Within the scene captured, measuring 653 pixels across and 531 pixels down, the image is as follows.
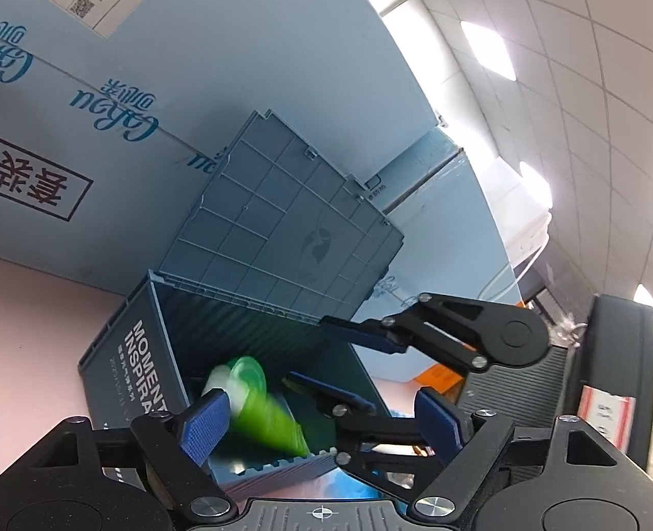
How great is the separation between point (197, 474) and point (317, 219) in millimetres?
195

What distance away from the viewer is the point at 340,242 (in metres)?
0.278

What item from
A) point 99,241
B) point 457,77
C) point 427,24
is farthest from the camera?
point 457,77

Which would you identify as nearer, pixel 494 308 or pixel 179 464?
pixel 179 464

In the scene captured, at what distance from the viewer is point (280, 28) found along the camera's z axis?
18.2 cm

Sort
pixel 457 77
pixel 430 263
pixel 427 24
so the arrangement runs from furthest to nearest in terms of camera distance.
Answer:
pixel 457 77 > pixel 427 24 > pixel 430 263

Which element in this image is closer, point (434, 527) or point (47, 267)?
point (434, 527)

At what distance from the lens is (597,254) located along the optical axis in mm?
4090

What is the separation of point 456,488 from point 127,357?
17.3 centimetres

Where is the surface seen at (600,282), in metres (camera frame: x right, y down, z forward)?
(3.968, 0.153, 4.516)

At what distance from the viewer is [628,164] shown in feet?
7.510

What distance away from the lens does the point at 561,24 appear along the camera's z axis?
73.35 inches

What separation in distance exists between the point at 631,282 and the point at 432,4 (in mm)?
3821

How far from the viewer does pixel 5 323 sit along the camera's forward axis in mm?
174

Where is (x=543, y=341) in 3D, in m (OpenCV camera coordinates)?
(0.121, 0.040, 0.186)

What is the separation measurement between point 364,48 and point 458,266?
29.0cm

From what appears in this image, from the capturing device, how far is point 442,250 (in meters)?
0.389

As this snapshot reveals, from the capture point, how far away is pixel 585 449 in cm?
7.3

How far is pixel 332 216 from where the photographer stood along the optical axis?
256mm

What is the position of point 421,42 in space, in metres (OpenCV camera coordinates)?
(1.084, -2.601, 3.794)

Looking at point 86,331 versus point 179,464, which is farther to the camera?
point 86,331

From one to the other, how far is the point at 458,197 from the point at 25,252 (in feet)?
1.163
